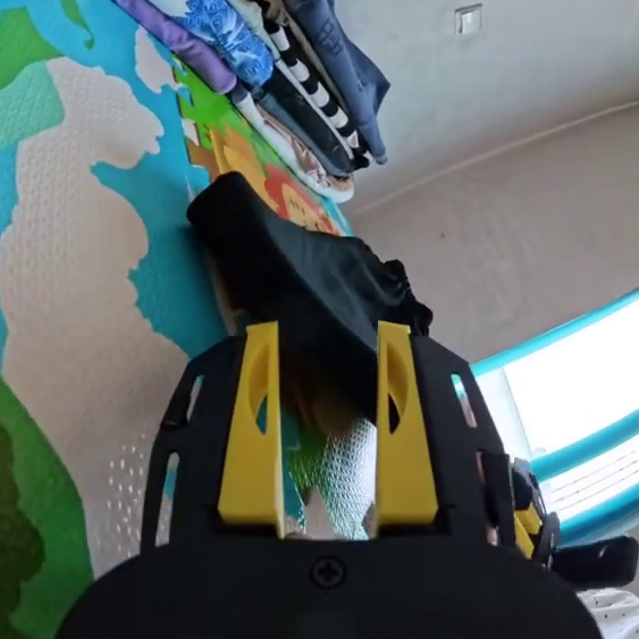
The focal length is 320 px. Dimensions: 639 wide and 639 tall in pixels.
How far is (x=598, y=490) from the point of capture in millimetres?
1372

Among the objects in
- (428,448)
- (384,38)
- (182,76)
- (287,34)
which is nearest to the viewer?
(428,448)

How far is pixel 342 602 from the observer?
40 millimetres

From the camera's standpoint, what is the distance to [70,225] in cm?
13.0

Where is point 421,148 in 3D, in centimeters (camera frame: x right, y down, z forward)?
(47.7, -81.2, 133.8)

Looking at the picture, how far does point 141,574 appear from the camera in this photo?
1.68 inches

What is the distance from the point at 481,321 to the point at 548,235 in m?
0.610

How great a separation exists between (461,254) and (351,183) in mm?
1067

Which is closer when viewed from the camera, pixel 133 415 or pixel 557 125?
pixel 133 415

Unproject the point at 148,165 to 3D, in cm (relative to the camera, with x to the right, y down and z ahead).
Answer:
(-13.1, -11.6, 20.7)

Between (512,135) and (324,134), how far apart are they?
146.0 cm

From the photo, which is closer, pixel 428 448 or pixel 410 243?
pixel 428 448

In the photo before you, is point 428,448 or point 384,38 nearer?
point 428,448

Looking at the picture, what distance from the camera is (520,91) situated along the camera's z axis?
1023 millimetres

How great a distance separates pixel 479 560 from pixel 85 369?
14.8cm

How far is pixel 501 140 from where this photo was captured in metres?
1.414

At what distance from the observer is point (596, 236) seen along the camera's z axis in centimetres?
129.4

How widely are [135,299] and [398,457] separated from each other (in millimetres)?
151

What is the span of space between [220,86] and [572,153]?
6.433 ft

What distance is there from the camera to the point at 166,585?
0.136ft

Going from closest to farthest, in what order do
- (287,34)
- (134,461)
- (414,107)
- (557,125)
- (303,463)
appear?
(134,461)
(303,463)
(287,34)
(414,107)
(557,125)

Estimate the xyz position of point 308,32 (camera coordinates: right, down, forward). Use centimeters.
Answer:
(-2.4, -46.7, 39.6)

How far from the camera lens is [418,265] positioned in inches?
66.56
